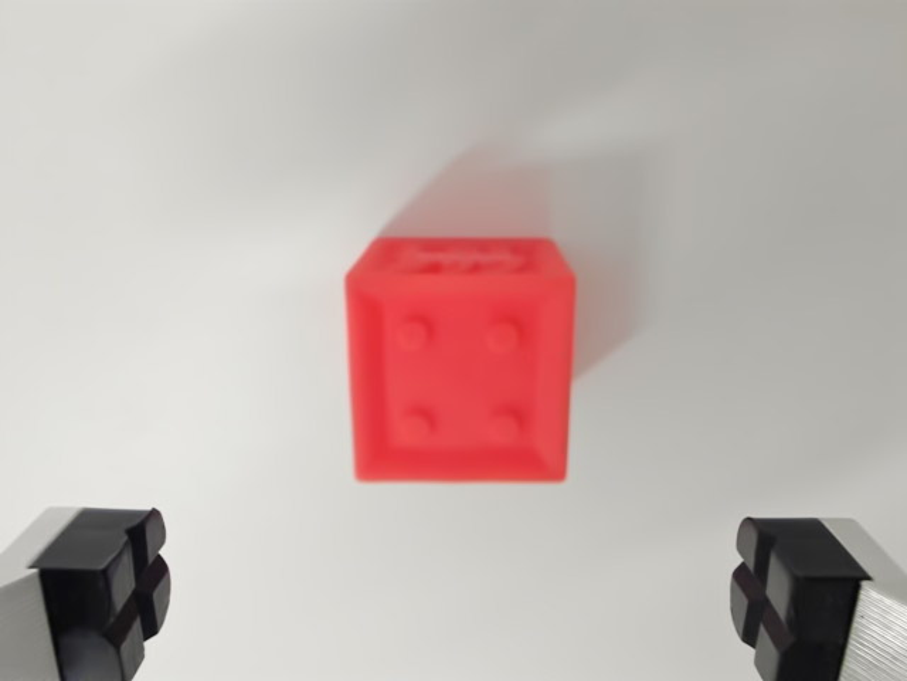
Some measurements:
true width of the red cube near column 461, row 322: 0.053 meters
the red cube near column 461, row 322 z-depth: 0.169 meters
